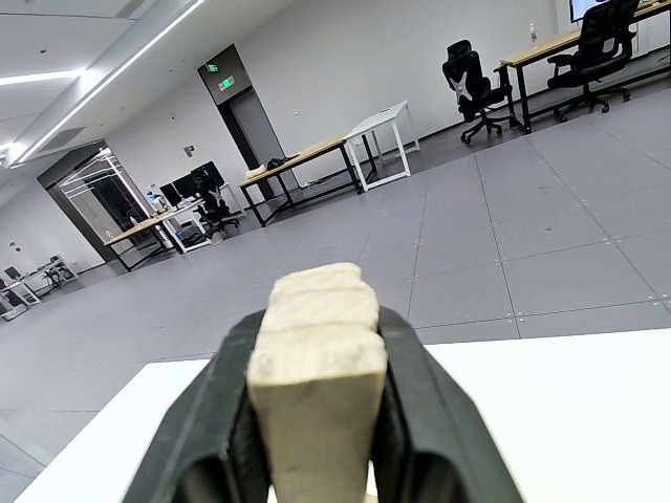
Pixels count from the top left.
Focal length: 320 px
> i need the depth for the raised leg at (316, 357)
2.4 inches
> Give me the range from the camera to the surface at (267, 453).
2.5 inches
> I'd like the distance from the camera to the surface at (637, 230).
56.0 inches
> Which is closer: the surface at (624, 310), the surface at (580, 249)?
the surface at (624, 310)
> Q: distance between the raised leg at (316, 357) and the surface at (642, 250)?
71.2 inches
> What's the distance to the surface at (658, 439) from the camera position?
11.1 inches
